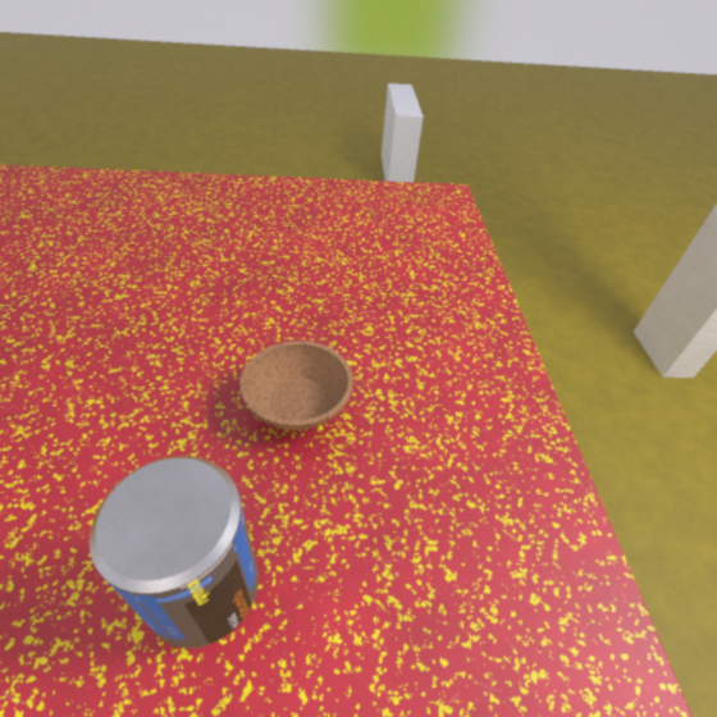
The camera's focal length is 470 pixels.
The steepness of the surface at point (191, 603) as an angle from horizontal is 90 degrees.
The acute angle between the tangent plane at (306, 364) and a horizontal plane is 51 degrees.
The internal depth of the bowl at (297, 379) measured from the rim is 2.8 cm.
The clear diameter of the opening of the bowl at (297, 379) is 8.9 cm.
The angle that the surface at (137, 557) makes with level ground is 0 degrees.
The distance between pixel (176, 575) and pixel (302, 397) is 22.5 cm.
